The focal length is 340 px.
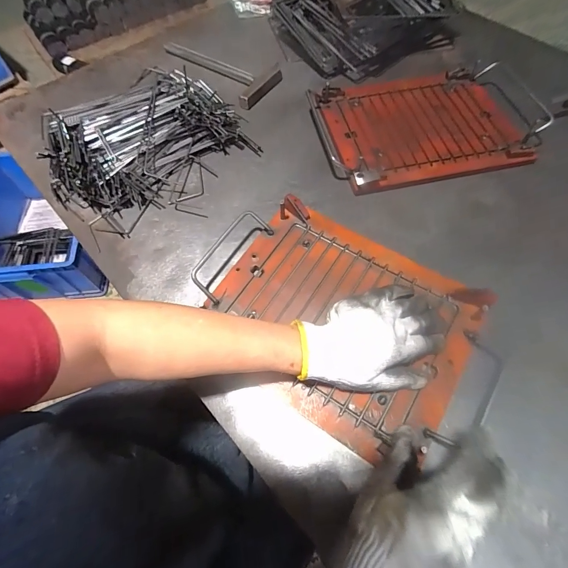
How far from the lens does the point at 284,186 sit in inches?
21.20

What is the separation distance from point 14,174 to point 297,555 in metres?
1.536

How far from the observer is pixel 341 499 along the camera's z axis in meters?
0.353

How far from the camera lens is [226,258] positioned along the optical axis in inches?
19.11

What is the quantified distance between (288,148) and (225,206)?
15.3 centimetres

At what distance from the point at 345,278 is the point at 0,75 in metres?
2.013

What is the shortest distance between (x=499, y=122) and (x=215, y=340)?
592 mm

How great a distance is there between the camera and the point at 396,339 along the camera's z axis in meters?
0.355

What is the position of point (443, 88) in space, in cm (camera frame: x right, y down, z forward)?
(28.6, -35.1, 61.2)

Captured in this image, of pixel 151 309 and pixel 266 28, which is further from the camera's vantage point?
pixel 266 28

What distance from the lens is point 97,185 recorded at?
0.521m

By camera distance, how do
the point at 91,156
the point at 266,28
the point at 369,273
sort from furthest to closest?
the point at 266,28 → the point at 91,156 → the point at 369,273

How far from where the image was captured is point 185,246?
49.7 centimetres

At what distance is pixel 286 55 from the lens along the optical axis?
2.265ft

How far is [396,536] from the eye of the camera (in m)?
0.259

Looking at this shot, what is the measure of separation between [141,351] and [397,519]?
24.5 cm

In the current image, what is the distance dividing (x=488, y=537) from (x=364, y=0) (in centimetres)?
91.0

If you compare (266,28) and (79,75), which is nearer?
(79,75)

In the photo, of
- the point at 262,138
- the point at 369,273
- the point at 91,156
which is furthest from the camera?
the point at 262,138

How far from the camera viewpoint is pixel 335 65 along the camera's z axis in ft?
2.123

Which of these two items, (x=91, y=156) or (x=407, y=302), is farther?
(x=91, y=156)

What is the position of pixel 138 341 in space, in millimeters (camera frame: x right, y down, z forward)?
(-121, 48, 284)

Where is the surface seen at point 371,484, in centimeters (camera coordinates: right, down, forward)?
(7.7, 17.6, 30.0)
